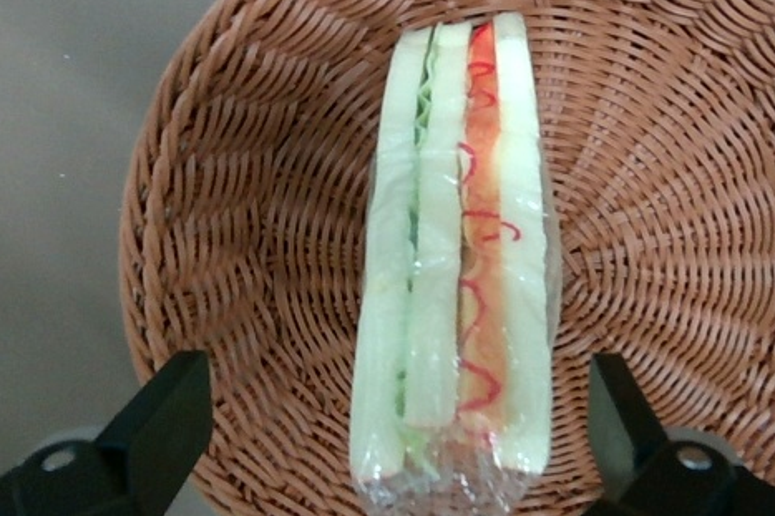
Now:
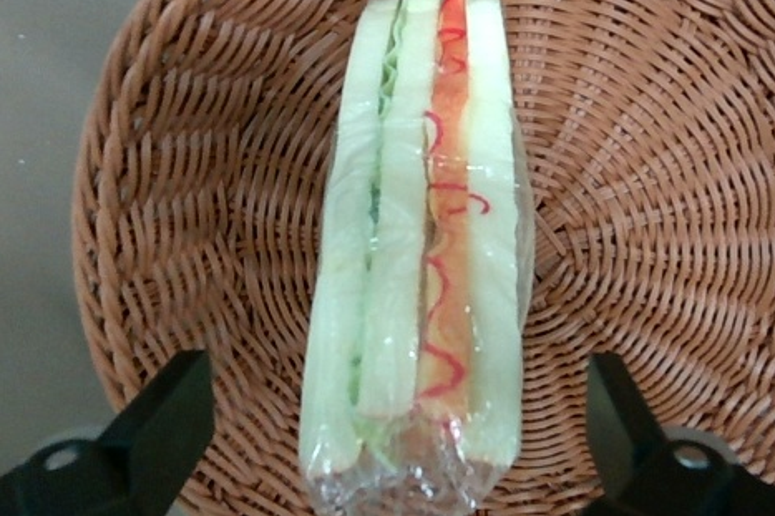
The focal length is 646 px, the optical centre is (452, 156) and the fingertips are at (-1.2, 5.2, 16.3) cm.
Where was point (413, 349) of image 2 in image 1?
[455, 366]
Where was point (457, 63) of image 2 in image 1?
[487, 97]
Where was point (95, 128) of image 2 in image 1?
[145, 149]
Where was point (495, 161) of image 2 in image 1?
[525, 192]
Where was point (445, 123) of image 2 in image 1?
[478, 155]
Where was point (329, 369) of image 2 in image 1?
[376, 383]
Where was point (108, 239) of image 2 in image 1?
[154, 253]
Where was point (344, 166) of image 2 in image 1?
[385, 194]
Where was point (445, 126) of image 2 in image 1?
[478, 158]
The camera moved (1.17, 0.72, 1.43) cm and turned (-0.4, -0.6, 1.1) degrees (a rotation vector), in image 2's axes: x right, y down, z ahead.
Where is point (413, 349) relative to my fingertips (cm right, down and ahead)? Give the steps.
Match in image 1: (455, 366)
Lens distortion: small
Corrected for the turn = (455, 366) rotated by (0.4, 0.6, -1.1) degrees = (466, 361)
Parallax in x = 466 - 413 = 53 px
Pixels from centre = 466 - 452 = 14 px
Depth = (focal length * move right - pixels from centre * move ahead) / parallax = (646 * 1.17 - 14 * 1.43) / 53 = (755.82 - 20.02) / 53 = 735.8 / 53 = 13.9 cm
Right of the camera = (x - centre x) * depth / focal length = (413 - 452) * 13.9 / 646 = -0.8 cm
Down from the camera = (y - centre y) * depth / focal length = (349 - 156) * 13.9 / 646 = 4.2 cm
Offset = (right, down, depth) - fingertips = (-0.8, 4.2, 13.9) - (-1.2, 5.2, 16.3) = (0.4, -1.0, -2.4) cm
Between the fingers? maybe
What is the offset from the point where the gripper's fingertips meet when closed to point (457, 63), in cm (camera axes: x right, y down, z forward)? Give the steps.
Match in image 1: (487, 97)
Lens distortion: small
Corrected for the turn = (487, 97) rotated by (0.4, 0.6, -1.1) degrees = (493, 92)
Parallax in x = 493 - 457 = 36 px
Pixels from centre = 493 - 452 = 41 px
Depth = (focal length * move right - pixels from centre * move ahead) / parallax = (646 * 1.17 - 41 * 1.43) / 36 = (755.82 - 58.63) / 36 = 697.19 / 36 = 19.4 cm
Right of the camera = (x - centre x) * depth / focal length = (457 - 452) * 19.4 / 646 = 0.2 cm
Down from the camera = (y - centre y) * depth / focal length = (63 - 156) * 19.4 / 646 = -2.8 cm
Offset = (right, down, depth) - fingertips = (0.2, -2.8, 19.4) - (-1.2, 5.2, 16.3) = (1.4, -8.0, 3.1) cm
Between the fingers? no
